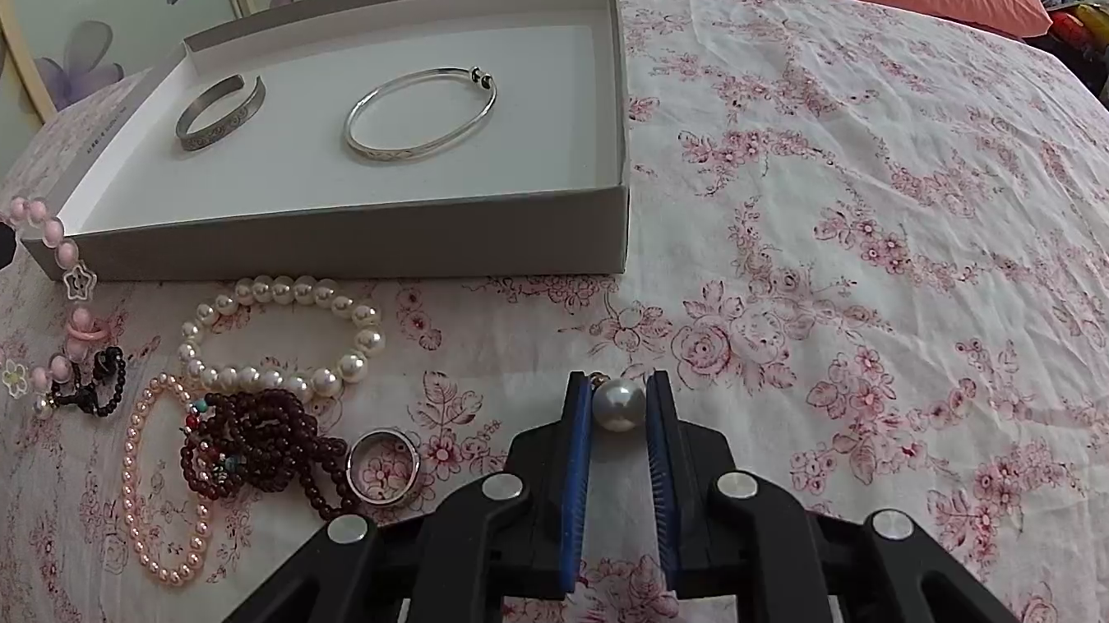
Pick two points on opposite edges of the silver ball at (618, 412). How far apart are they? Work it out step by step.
Actual size ≈ 1.3 cm
Edges: (618, 378), (618, 431)
Size in pixels = 431 - 378 = 53 px
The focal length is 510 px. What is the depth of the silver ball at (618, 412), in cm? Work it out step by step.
Distance from the camera = focal length × actual size / size in pixels = 510 × 1.3 / 53 = 12.5 cm
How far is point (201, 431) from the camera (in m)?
0.11
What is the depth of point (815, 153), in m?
0.20
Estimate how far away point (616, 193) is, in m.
0.13
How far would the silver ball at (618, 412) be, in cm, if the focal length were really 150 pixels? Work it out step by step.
Distance from the camera = focal length × actual size / size in pixels = 150 × 1.3 / 53 = 3.7 cm
